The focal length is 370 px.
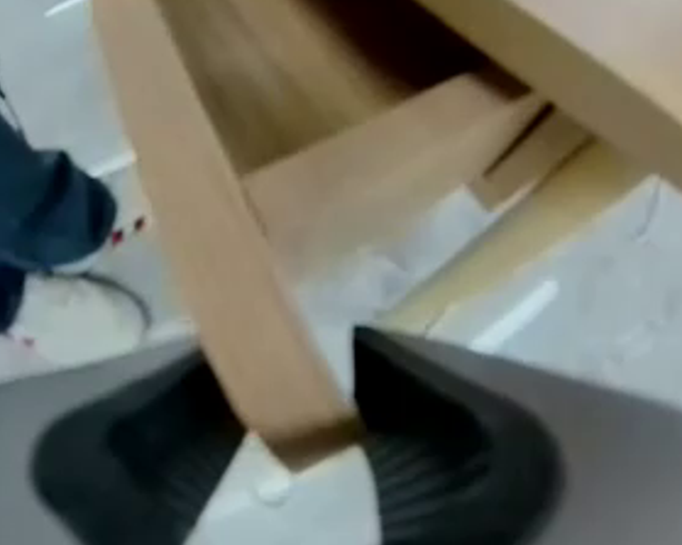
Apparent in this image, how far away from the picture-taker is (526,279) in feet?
1.784

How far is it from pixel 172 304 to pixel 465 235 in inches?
16.89

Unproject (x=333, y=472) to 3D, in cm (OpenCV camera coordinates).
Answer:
(-0.5, 25.9, 47.8)

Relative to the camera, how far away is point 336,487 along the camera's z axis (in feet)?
1.564

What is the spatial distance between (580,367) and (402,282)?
30.5 centimetres

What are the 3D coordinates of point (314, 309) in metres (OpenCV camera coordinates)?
(-0.035, 0.050, 0.507)

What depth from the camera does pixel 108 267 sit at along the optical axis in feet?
1.597

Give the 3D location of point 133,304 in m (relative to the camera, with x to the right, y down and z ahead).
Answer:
(-0.284, 0.057, 0.478)

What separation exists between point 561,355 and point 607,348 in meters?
0.090

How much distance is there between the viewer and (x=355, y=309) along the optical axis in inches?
20.27

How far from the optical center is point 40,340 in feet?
1.426

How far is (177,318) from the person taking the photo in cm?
48.6

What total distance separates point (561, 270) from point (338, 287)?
34.6cm

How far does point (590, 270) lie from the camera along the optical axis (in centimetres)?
55.6

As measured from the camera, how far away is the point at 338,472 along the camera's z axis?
479 mm

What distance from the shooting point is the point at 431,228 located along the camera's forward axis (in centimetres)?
54.1
